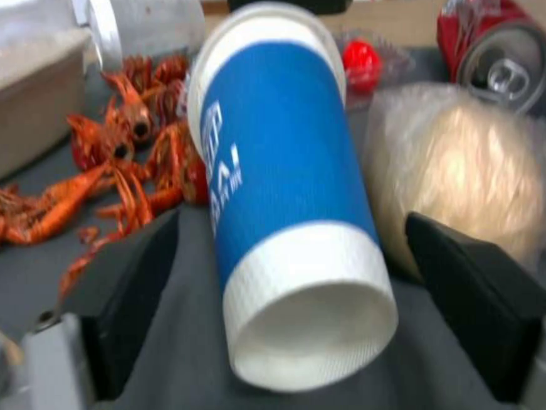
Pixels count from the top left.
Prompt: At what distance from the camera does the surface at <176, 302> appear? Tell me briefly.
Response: Roughly 15.8 centimeters from the viewpoint.

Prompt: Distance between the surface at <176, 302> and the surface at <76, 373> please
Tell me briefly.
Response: About 9.7 centimeters apart.

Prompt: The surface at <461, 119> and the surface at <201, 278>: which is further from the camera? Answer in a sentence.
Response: The surface at <201, 278> is the more distant one.

